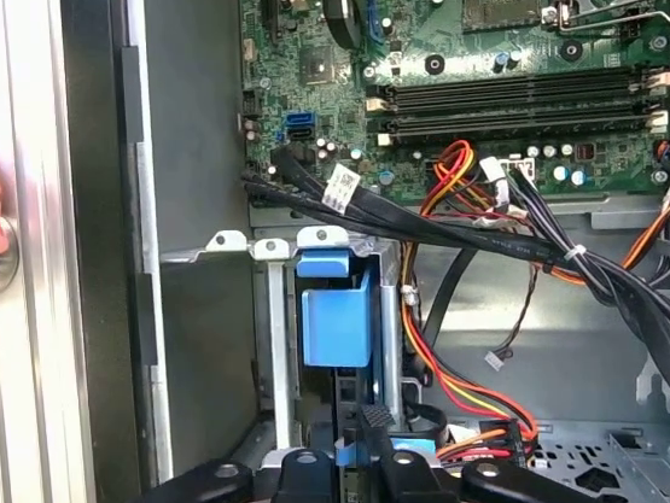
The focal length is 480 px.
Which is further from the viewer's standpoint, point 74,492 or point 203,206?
point 74,492

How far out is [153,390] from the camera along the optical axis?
0.539 feet

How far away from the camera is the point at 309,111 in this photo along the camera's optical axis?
0.972 ft

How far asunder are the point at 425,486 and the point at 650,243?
0.716 feet

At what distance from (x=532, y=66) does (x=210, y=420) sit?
26.2cm

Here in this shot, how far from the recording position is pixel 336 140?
0.964 ft

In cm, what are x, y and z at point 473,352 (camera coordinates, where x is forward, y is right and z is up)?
(31.0, 8.8, -6.5)

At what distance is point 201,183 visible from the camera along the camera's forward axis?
243 millimetres

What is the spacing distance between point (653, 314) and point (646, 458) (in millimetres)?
128

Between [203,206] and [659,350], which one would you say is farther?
[203,206]

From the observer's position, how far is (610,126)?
0.841 ft

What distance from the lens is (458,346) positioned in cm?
31.1

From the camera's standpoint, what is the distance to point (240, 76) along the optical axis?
302mm

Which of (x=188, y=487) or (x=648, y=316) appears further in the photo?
(x=648, y=316)

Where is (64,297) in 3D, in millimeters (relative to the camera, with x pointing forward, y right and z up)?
(362, -210, -36)

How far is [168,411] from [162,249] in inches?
2.22

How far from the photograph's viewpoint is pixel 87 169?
0.507 feet

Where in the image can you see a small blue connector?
(419,444)
